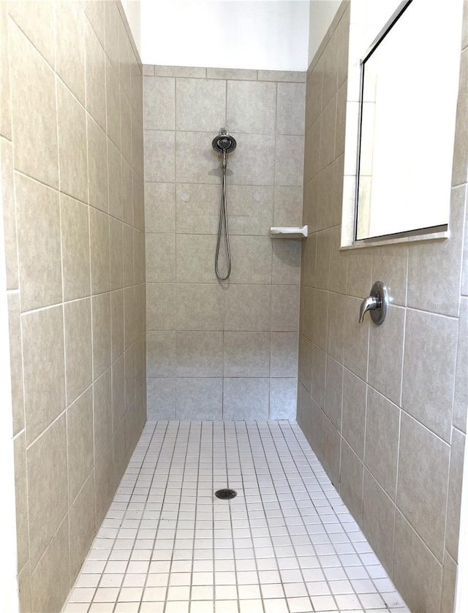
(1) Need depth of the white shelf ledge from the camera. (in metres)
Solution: 3.00 meters
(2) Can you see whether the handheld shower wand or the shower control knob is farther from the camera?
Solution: The handheld shower wand
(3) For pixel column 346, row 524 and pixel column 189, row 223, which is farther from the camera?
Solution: Pixel column 189, row 223
